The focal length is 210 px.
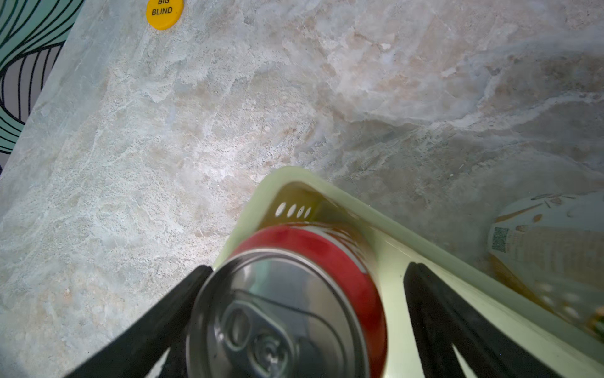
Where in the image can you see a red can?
(288, 314)

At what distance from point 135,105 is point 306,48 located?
0.203 meters

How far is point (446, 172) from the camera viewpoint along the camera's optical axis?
0.527 ft

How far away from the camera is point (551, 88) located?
156mm

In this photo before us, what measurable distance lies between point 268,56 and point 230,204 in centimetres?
14.2

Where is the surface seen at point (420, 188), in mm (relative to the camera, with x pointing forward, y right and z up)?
(163, 87, -2)

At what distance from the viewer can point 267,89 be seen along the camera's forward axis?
0.207 metres

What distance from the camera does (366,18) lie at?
19.7 cm

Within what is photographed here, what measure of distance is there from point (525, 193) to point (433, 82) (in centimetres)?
10.1

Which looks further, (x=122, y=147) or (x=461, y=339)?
(x=122, y=147)

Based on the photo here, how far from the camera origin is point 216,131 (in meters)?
0.213

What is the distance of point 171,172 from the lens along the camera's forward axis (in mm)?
217

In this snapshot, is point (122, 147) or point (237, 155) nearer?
point (237, 155)

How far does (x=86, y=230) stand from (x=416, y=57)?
364 mm

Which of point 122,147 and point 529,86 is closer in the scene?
point 529,86

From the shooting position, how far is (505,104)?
0.525ft

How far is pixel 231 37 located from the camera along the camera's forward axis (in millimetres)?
229

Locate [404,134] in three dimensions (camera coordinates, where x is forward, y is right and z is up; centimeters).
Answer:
(17.2, 7.9, 3.9)
